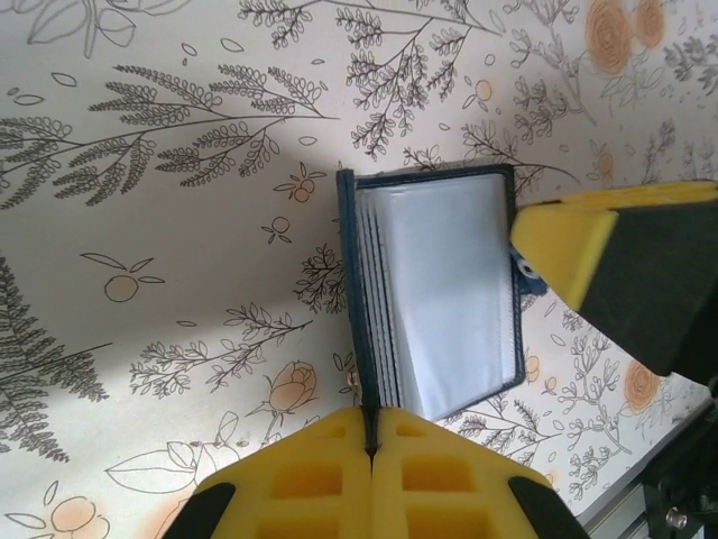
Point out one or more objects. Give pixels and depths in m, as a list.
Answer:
- card holder (449, 281): 0.180 m

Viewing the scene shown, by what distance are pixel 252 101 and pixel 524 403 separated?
186 mm

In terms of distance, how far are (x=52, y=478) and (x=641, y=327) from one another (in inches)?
7.16

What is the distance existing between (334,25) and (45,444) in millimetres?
159

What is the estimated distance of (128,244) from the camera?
0.127 meters

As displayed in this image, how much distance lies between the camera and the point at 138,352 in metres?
0.131

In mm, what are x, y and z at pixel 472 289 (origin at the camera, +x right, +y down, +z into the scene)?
(47, 8, 187)

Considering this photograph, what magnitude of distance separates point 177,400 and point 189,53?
107 mm

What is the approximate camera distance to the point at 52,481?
12.3cm

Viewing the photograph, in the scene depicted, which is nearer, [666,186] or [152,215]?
[152,215]

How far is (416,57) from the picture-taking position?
0.170 metres

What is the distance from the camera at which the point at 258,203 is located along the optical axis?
0.145 m

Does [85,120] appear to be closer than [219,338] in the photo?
Yes

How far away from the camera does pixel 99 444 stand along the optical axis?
0.418ft

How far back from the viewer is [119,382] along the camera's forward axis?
0.423ft

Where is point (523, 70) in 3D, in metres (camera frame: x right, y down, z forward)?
(0.074, -0.092, 0.199)

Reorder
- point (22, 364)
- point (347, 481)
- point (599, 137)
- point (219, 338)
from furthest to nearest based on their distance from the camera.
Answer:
point (599, 137) → point (219, 338) → point (22, 364) → point (347, 481)

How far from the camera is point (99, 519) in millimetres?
129
